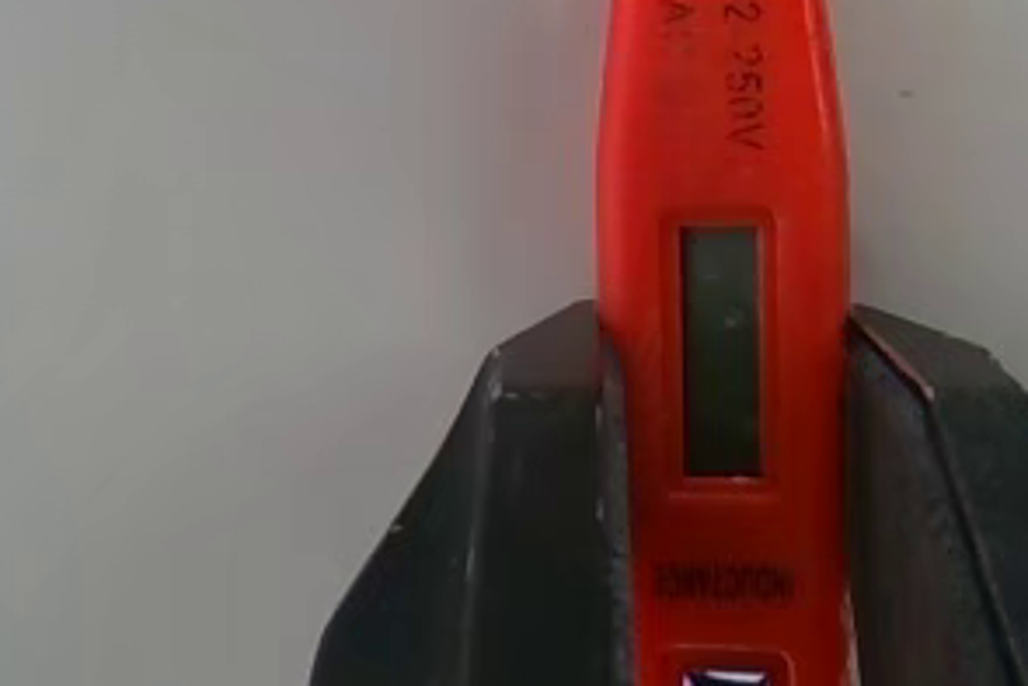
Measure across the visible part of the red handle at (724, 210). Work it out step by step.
Physical size ≈ 1.6 cm
Edges: (600, 211), (844, 210)
Size in pixels = √((844 − 600)² + (211 − 210)²) = 244 px
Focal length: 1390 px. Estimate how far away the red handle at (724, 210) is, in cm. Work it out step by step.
Depth = focal length × physical size / size in pixels = 1390 × 1.6 / 244 = 9.1 cm
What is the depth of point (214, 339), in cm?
10.1
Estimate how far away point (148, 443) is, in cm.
10.3
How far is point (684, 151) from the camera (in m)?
0.088
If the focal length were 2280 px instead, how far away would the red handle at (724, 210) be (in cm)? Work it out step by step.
Depth = focal length × physical size / size in pixels = 2280 × 1.6 / 244 = 15.0 cm
